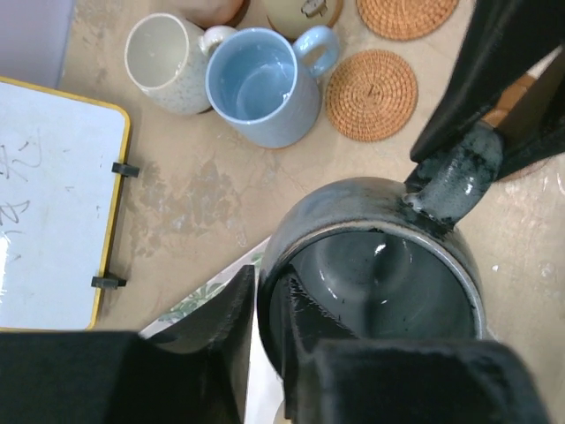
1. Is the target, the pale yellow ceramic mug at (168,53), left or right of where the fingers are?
Left.
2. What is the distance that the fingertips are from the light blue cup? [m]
0.305 metres.
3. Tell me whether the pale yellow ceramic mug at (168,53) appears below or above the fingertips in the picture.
Above.
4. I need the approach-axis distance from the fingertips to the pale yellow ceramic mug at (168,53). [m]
0.312 metres.
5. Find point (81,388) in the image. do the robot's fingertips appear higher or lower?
Higher.
